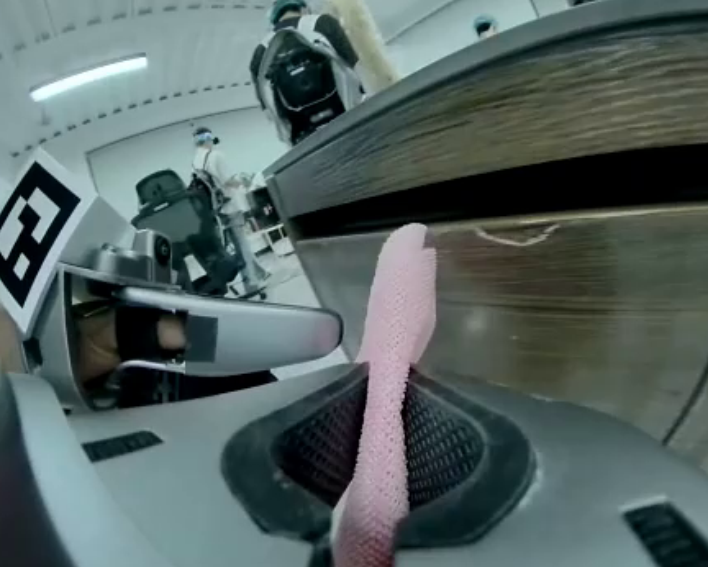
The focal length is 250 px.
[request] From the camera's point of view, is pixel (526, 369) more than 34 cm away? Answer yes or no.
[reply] No.
